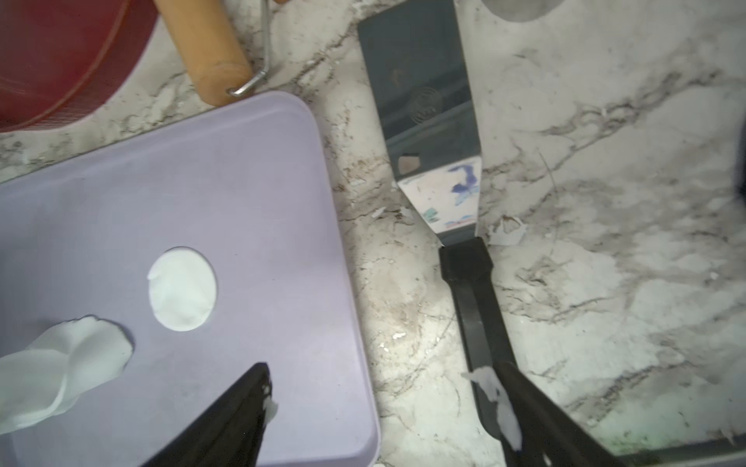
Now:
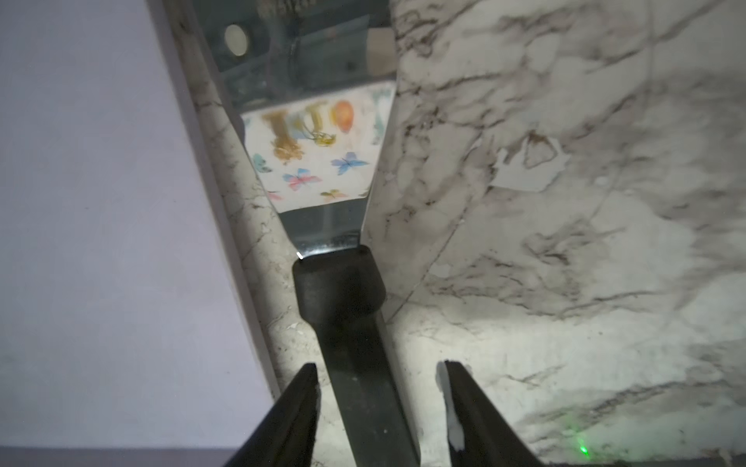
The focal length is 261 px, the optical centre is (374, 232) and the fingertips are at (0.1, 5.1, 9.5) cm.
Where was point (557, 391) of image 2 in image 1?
[570, 382]
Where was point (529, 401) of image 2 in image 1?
[552, 393]
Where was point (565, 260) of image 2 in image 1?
[543, 282]
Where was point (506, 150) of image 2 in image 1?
[492, 225]
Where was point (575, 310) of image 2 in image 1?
[561, 315]
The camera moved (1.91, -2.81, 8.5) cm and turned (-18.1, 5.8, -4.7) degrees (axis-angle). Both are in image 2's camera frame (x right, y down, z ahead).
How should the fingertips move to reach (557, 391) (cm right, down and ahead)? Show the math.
In image 1: (570, 382)
Lens distortion: small
Corrected for the turn = (570, 382) rotated by (18.1, -5.8, 4.7) degrees = (505, 292)
Disparity in y = 292 - 391 = -99 px
Pixels from centre = 292 - 232 = 60 px
Depth = (focal length × move down - pixels from centre × move ahead) / disparity = (261 × (-2.81) - 60 × 8.5) / (-99) = (-733.41 - 510) / (-99) = -1243.41 / (-99) = 12.6 cm
Right of the camera ≈ 8.9 cm
Down from the camera ≈ 7.2 cm
Offset = (right, down, depth) - fingertips = (8.9, 7.2, 12.6) - (0.1, 5.1, 9.5) = (8.8, 2.1, 3.1) cm
Between the fingers? no
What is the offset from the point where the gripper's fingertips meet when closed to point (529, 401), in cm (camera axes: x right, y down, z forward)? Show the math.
In image 1: (552, 393)
Lens distortion: small
Corrected for the turn = (552, 393) rotated by (18.1, -5.8, 4.7) degrees = (488, 300)
Disparity in y = 300 - 401 = -101 px
Pixels from centre = 300 - 232 = 68 px
Depth = (focal length × move down - pixels from centre × move ahead) / disparity = (261 × (-2.81) - 68 × 8.5) / (-101) = (-733.41 - 578) / (-101) = -1311.41 / (-101) = 13.0 cm
Right of the camera ≈ 7.7 cm
Down from the camera ≈ 7.9 cm
Offset = (right, down, depth) - fingertips = (7.7, 7.9, 13.0) - (0.1, 5.1, 9.5) = (7.6, 2.8, 3.5) cm
Between the fingers? no
